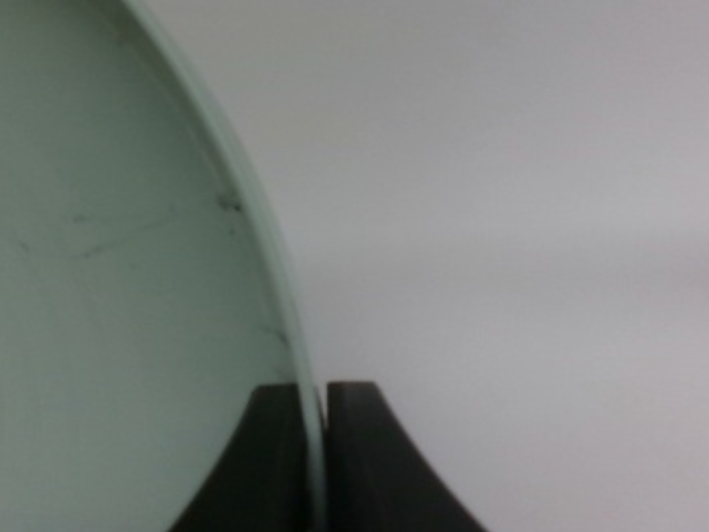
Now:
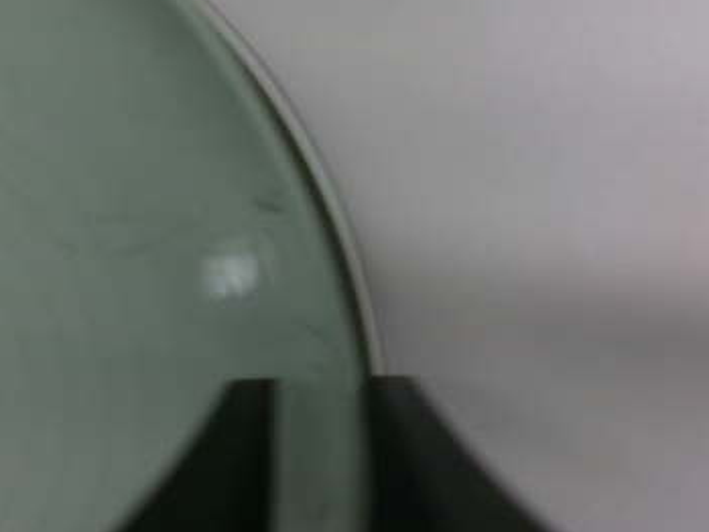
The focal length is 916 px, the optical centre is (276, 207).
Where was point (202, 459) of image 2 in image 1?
on the gripper
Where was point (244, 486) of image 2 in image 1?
on the gripper
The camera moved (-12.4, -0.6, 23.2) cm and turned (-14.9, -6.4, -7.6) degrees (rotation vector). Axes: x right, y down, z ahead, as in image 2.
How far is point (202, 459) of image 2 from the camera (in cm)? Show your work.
In image 1: it moves with the camera, so can't triangulate
Depth ≈ 9.3 cm
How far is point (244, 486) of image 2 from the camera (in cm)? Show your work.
In image 1: it moves with the camera, so can't triangulate
Depth ≈ 8.9 cm
